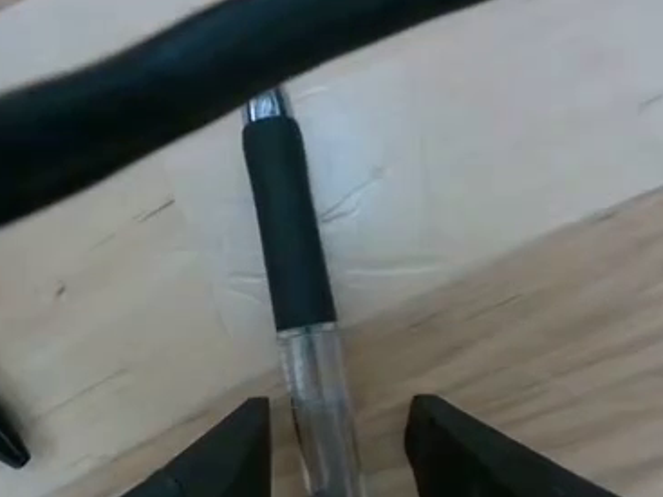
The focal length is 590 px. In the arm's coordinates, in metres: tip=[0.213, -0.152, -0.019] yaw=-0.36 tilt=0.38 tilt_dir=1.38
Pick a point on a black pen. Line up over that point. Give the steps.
Black pen: at (297, 279)
Spot straight below the gripper: (348, 424)
Gap right in the image ≈ -0.010 m
Gap up in the image ≈ 0.026 m
Image right, in the arm's axes = (cos(yaw), sin(yaw)) = (cos(-0.36), sin(-0.36)) = (0.936, -0.352)
Image up, in the arm's axes = (-sin(yaw), cos(yaw)) = (0.352, 0.936)
Move = gap right × image right + gap up × image up = -0.010 × (0.936, -0.352) + 0.026 × (0.352, 0.936) = (0.000, 0.028) m
Goal = tip + move = (0.213, -0.152) + (0.000, 0.028) = (0.213, -0.124) m
Length of the move = √(0.000² + 0.028²) = 0.028 m
Lined up already (within 0.02 m)? 0.028 ≥ 0.02, so no
